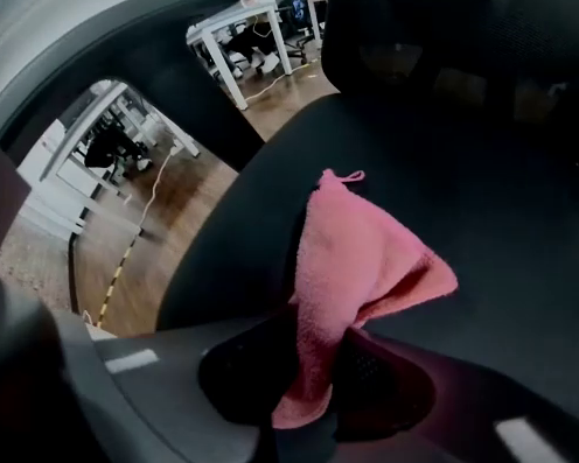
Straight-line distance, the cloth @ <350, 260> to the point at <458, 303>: 76 millimeters.
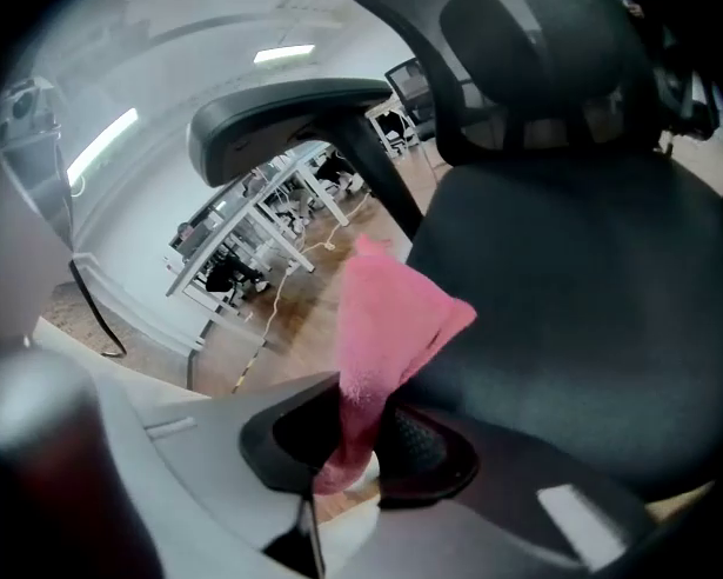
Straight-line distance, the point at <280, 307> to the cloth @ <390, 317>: 1460 millimeters.
